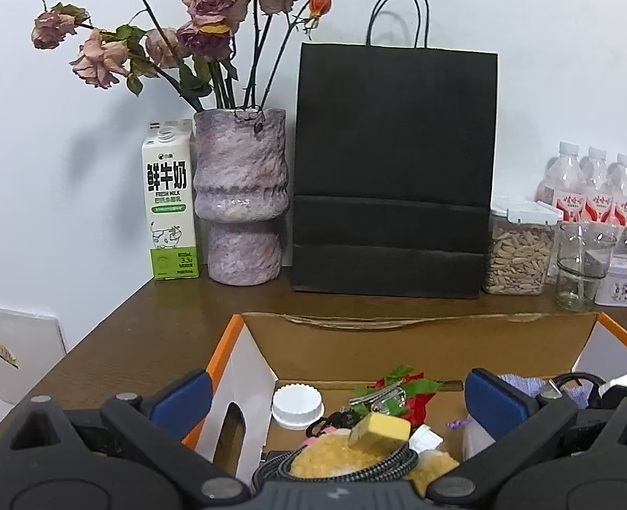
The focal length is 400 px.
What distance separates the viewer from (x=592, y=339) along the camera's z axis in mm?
296

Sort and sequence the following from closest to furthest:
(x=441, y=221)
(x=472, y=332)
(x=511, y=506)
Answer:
1. (x=511, y=506)
2. (x=472, y=332)
3. (x=441, y=221)

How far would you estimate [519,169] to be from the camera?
556mm

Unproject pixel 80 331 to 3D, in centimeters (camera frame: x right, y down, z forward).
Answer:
(-51.9, 16.2, 75.7)

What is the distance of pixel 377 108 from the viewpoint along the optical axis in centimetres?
46.1

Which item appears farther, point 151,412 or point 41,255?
point 41,255

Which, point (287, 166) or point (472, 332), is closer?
point (472, 332)

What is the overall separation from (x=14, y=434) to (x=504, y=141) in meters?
0.641

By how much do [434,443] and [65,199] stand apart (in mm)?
755

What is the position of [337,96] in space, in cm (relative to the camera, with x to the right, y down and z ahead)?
(2.8, -19.6, 46.3)

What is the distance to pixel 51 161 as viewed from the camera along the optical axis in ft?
2.116

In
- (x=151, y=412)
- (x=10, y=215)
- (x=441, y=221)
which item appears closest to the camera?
(x=151, y=412)

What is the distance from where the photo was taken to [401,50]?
438 millimetres

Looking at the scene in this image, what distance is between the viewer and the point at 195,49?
37.8cm

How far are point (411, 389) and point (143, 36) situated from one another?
0.538 metres

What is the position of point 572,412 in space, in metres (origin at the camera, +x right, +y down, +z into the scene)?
(0.062, 0.038, 0.075)

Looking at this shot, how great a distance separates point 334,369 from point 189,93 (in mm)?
378

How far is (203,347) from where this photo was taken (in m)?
0.396

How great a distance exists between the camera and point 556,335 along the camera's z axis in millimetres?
302

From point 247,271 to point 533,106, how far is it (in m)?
0.502

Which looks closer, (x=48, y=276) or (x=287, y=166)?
(x=287, y=166)

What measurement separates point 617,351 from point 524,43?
1.577 ft

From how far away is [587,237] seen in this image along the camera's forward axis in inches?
19.08
